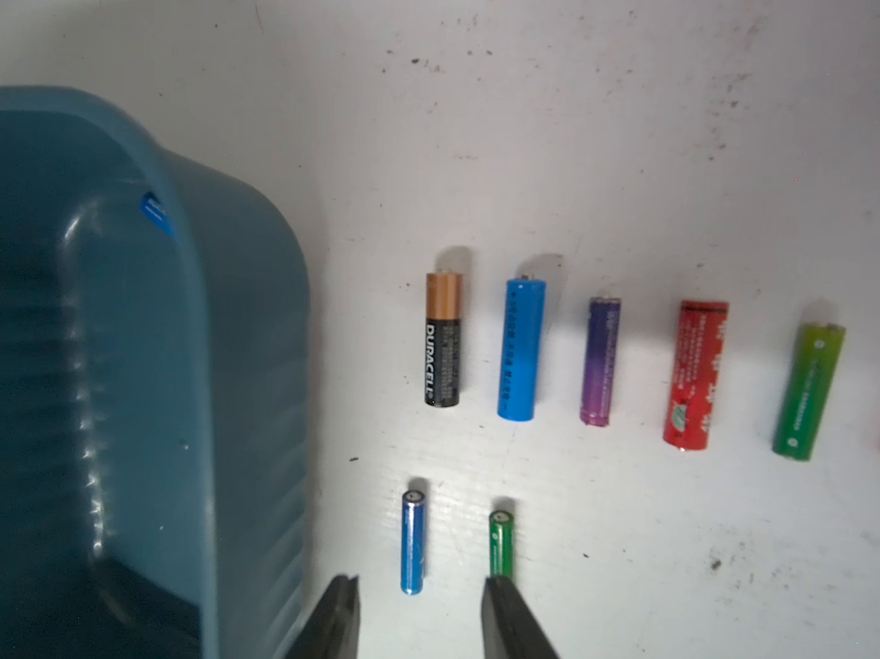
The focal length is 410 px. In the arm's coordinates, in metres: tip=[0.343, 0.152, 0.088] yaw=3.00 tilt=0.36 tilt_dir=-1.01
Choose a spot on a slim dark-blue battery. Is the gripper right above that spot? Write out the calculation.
Slim dark-blue battery: at (411, 500)
Spot straight below the gripper: (457, 455)
Offset right in the image ≈ -0.019 m
Offset up in the image ≈ -0.018 m
Image right, in the arm's axes = (cos(yaw), sin(yaw)) = (cos(3.00), sin(3.00)) = (-0.990, 0.141)
Image up, in the arm's axes = (-sin(yaw), cos(yaw)) = (-0.141, -0.990)
Move = offset right × image right + offset up × image up = -0.019 × (-0.990, 0.141) + (-0.018) × (-0.141, -0.990) = (0.021, 0.015) m
Goal = tip + move = (0.343, 0.152) + (0.021, 0.015) = (0.364, 0.167) m
Distance to move = √(0.021² + 0.015²) = 0.026 m
Lined up (within 0.02 m)? 0.026 ≥ 0.02, so no
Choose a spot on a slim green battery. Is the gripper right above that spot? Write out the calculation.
Slim green battery: at (819, 337)
Spot straight below the gripper: (457, 455)
Offset right in the image ≈ 0.114 m
Offset up in the image ≈ 0.052 m
Image right, in the arm's axes = (cos(yaw), sin(yaw)) = (cos(3.00), sin(3.00)) = (-0.990, 0.141)
Image up, in the arm's axes = (-sin(yaw), cos(yaw)) = (-0.141, -0.990)
Move = offset right × image right + offset up × image up = 0.114 × (-0.990, 0.141) + 0.052 × (-0.141, -0.990) = (-0.120, -0.035) m
Goal = tip + move = (0.343, 0.152) + (-0.120, -0.035) = (0.223, 0.117) m
Distance to move = √((-0.120)² + (-0.035)²) = 0.125 m
Lined up (within 0.02 m)? 0.125 ≥ 0.02, so no
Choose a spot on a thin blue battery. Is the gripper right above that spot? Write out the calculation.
Thin blue battery: at (525, 291)
Spot straight below the gripper: (457, 455)
Offset right in the image ≈ 0.024 m
Offset up in the image ≈ 0.064 m
Image right, in the arm's axes = (cos(yaw), sin(yaw)) = (cos(3.00), sin(3.00)) = (-0.990, 0.141)
Image up, in the arm's axes = (-sin(yaw), cos(yaw)) = (-0.141, -0.990)
Move = offset right × image right + offset up × image up = 0.024 × (-0.990, 0.141) + 0.064 × (-0.141, -0.990) = (-0.033, -0.060) m
Goal = tip + move = (0.343, 0.152) + (-0.033, -0.060) = (0.310, 0.092) m
Distance to move = √((-0.033)² + (-0.060)²) = 0.068 m
Lined up (within 0.02 m)? 0.068 ≥ 0.02, so no
